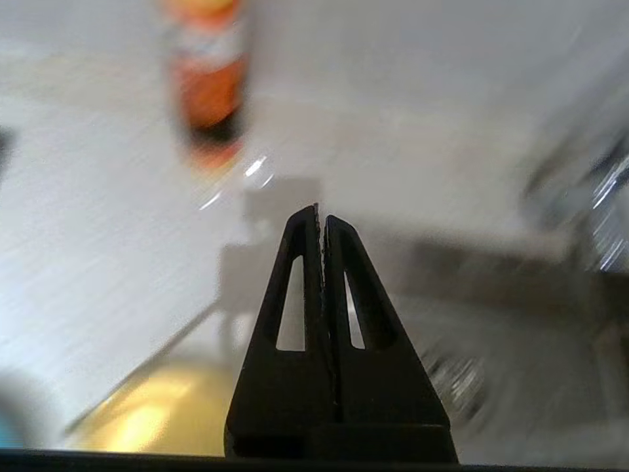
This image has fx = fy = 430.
**Question:** Out of the spot at pixel column 257, row 130 and the yellow bowl located at column 157, row 412, which is closer in?
**Answer:** The yellow bowl located at column 157, row 412.

**Question:** what depth is the slim orange bottle located at column 205, row 78 at
[centimeters]
**Answer:** 28.7 cm.

**Question:** I'd like the distance from the camera to the spot at pixel column 198, row 345. [centimeters]
**Answer:** 34.0 cm.

